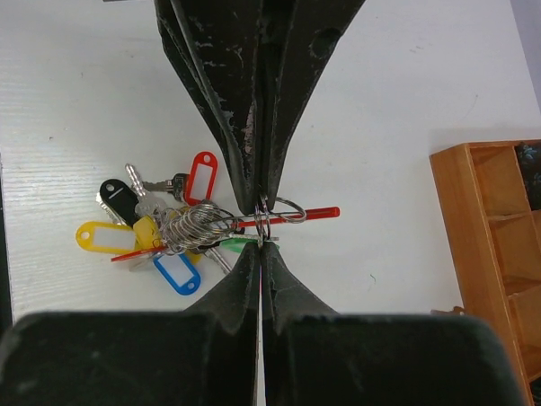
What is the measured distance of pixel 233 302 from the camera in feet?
0.270

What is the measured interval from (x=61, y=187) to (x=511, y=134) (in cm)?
56.8

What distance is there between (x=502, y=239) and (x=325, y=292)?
0.868ft

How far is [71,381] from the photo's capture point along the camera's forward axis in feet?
0.096

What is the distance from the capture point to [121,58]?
0.963 ft

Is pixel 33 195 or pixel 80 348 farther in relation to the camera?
pixel 33 195

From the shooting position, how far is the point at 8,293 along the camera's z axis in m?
0.232

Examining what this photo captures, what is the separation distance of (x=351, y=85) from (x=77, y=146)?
28.7cm

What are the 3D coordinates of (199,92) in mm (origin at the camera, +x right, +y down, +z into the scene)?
(-27, -42, 134)

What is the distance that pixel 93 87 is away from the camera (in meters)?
0.280

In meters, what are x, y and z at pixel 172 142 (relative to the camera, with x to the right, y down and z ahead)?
(-0.083, -0.052, 0.299)

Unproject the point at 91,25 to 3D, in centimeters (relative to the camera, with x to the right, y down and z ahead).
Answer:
(-14.9, -14.7, 28.8)

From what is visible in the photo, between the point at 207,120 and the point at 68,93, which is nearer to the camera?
the point at 207,120

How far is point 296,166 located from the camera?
0.345 metres

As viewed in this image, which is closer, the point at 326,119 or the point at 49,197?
the point at 49,197

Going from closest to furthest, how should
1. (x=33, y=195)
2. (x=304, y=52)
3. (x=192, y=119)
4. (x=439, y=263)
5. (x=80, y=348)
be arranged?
(x=80, y=348)
(x=304, y=52)
(x=33, y=195)
(x=192, y=119)
(x=439, y=263)

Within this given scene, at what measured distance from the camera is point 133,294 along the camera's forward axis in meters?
0.263

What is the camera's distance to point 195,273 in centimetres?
28.2

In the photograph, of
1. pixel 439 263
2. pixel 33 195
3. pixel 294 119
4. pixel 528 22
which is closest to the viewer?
pixel 294 119

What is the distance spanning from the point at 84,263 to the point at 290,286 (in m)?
0.215

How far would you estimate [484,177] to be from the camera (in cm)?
45.1

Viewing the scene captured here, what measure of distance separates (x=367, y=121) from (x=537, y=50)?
38.9 centimetres

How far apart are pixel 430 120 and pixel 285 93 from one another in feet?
1.304
